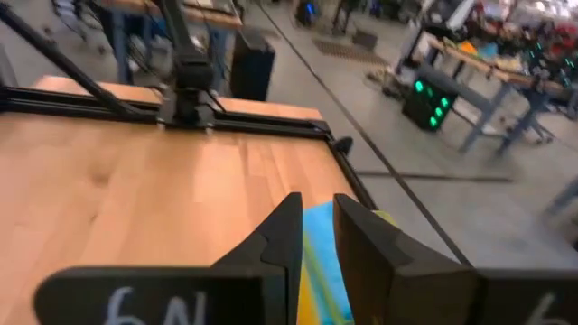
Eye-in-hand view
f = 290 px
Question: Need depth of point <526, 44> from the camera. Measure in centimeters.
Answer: 323.3 cm

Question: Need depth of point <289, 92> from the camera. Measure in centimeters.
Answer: 327.1 cm

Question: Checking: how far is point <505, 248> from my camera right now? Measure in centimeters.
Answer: 205.6 cm

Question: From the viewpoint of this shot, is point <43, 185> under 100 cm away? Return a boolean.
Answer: True

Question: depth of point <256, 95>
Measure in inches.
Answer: 99.0 in

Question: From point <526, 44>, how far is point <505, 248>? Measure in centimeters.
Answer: 252.6 cm

